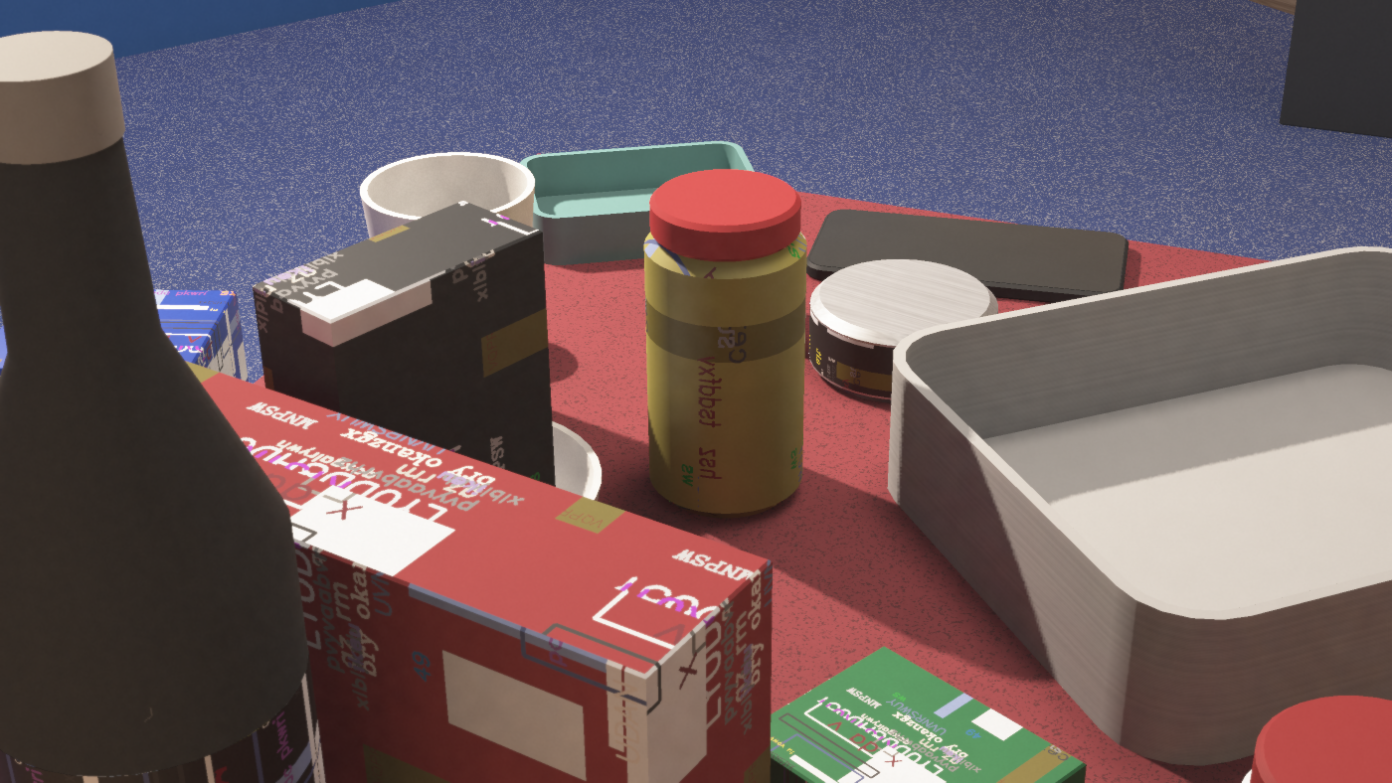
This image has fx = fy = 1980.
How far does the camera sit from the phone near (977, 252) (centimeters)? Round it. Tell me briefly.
That's 100 centimetres.
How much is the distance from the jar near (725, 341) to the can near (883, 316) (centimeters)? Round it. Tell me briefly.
About 14 centimetres, straight-line.
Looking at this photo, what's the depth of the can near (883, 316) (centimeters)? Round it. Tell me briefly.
Looks like 88 centimetres.
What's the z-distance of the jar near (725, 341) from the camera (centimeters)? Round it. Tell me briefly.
The camera is 75 centimetres from the jar near (725, 341).
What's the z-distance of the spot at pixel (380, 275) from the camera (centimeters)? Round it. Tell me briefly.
Looks like 59 centimetres.
